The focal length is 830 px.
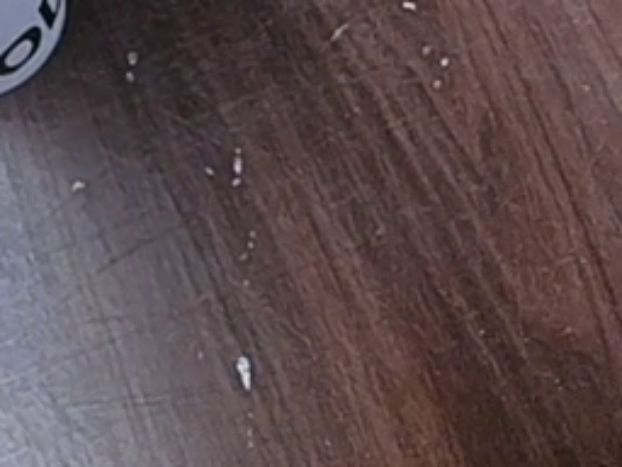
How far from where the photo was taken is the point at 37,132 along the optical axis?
250 millimetres

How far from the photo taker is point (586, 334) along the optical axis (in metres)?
0.243

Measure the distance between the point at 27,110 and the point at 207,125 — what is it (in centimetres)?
5.9

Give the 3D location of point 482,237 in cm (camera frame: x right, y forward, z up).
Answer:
(5.2, 24.7, -0.2)

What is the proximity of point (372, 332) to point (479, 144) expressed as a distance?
65 mm

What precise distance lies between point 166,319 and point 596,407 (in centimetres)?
13.3

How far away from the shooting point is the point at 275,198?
24.8 centimetres

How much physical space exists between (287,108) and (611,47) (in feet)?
0.358

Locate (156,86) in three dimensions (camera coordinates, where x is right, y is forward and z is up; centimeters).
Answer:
(-4.8, 25.3, 4.6)

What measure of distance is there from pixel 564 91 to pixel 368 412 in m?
0.116

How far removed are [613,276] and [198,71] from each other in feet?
0.475

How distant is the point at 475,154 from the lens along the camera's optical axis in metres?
0.250

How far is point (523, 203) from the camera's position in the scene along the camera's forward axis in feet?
0.814

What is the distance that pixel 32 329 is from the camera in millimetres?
241

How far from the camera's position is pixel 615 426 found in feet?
0.784

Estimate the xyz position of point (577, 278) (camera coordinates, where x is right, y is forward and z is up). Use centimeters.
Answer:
(8.2, 24.5, -1.5)

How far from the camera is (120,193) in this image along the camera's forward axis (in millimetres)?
248

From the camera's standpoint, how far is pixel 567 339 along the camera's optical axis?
243 millimetres
